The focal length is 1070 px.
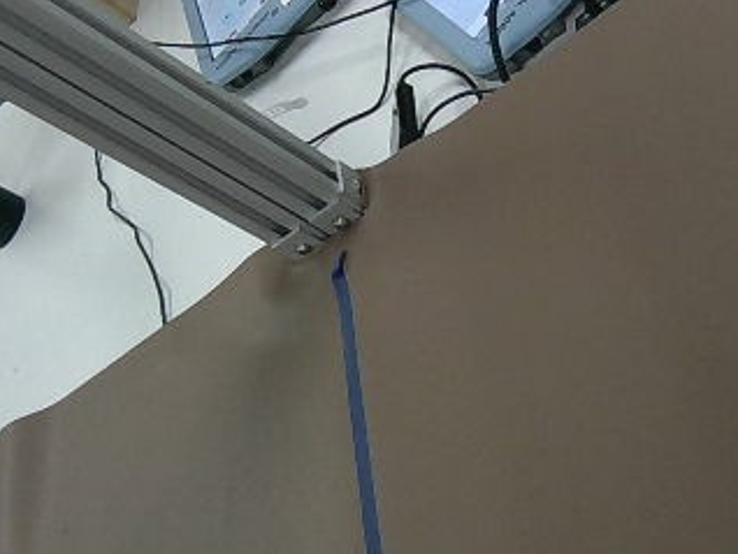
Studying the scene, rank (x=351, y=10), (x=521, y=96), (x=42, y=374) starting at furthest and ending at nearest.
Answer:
(x=42, y=374), (x=351, y=10), (x=521, y=96)

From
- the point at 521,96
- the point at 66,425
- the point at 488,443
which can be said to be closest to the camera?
the point at 488,443

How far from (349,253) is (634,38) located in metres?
0.213

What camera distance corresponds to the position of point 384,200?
654 millimetres

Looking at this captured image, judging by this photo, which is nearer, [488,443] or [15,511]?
[488,443]

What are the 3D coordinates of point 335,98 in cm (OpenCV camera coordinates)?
(-2.9, -15.5, 93.0)

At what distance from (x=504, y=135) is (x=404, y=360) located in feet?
0.457

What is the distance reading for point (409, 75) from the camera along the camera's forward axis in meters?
0.835

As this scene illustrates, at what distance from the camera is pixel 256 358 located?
0.685 metres

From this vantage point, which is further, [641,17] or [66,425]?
[66,425]

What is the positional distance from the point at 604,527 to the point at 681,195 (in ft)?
0.523

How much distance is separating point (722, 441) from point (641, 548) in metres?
0.056

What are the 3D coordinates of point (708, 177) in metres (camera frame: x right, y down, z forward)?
(0.159, -0.047, 0.495)

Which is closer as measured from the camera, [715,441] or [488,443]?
[715,441]

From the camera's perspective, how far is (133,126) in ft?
1.906

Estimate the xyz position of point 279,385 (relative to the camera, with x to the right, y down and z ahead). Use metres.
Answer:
(-0.054, 0.066, 0.658)

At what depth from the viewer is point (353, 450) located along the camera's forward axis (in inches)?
23.26

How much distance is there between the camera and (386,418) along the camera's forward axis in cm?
58.3

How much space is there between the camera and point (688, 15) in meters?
0.543

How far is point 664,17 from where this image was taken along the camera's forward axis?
554mm

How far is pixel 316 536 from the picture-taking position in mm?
585

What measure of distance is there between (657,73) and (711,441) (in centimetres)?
20.0

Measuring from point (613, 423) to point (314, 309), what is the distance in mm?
237
